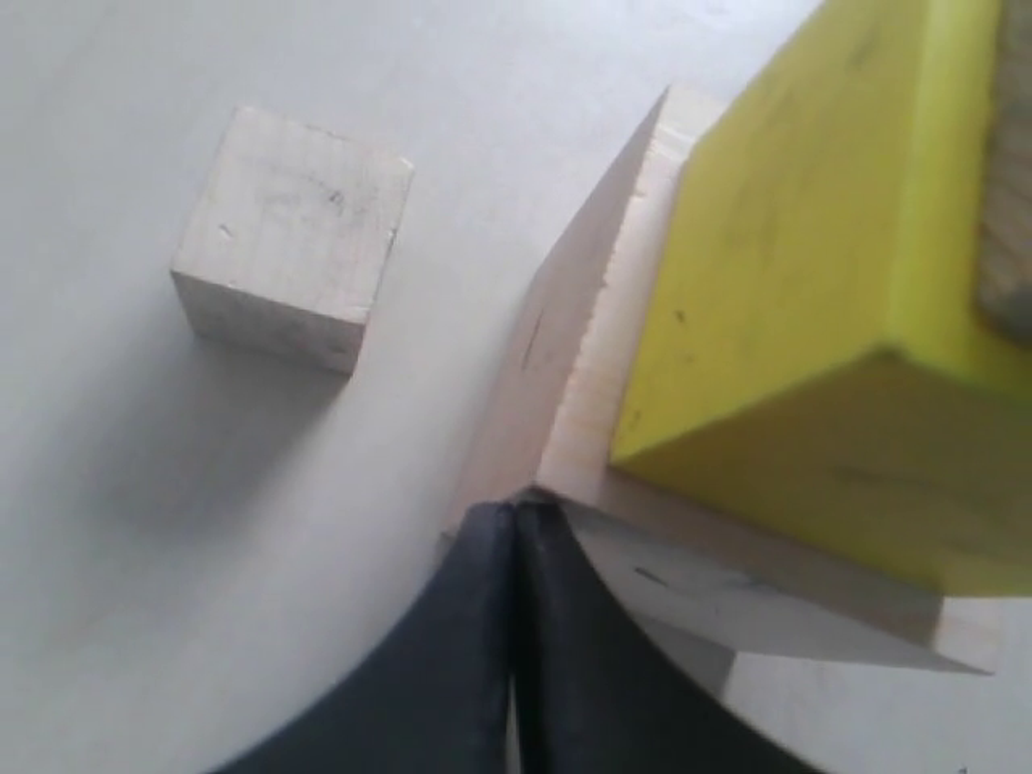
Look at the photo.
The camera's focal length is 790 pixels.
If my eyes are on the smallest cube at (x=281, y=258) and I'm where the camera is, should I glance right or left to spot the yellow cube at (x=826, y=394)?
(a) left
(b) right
b
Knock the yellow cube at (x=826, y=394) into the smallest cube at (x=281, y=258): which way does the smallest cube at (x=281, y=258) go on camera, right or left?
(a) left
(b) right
a
